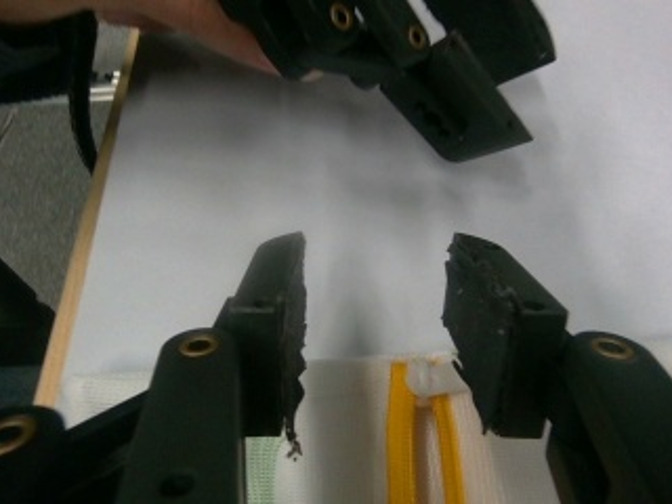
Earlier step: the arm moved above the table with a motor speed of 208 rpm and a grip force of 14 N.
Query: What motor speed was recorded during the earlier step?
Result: The recorded motor speed was 208 rpm.
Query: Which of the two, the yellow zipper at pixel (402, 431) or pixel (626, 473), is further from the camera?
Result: the yellow zipper at pixel (402, 431)
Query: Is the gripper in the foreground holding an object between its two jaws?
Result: No, the space between the two jaws is empty.
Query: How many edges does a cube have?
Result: A cube has twelve edges.
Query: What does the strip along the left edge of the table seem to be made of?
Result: Light-coloured wood
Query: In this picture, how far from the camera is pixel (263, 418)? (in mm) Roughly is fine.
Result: 76 millimeters
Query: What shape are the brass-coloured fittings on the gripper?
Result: The brass-coloured fittings are round and ring-shaped.
